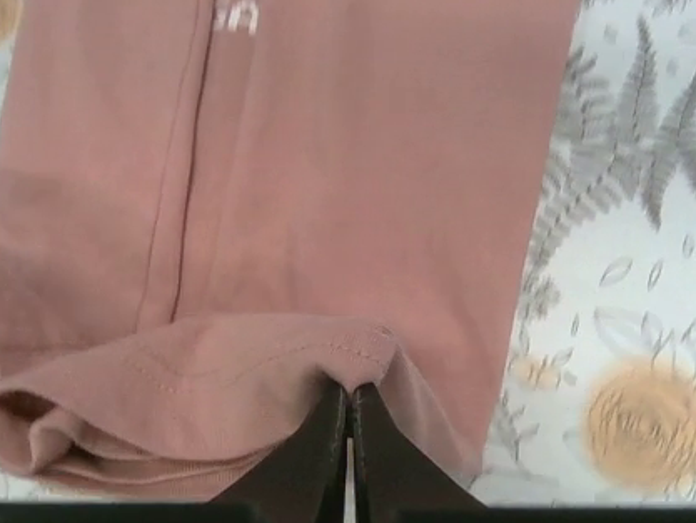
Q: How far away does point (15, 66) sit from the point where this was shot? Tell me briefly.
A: Looks like 0.305 m.
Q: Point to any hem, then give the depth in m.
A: (306, 358), 0.154 m
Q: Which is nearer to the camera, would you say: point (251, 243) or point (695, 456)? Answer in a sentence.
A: Point (695, 456) is closer to the camera.
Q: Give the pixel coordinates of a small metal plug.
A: I don't see any small metal plug in this image.
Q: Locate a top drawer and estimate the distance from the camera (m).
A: I don't see a top drawer.
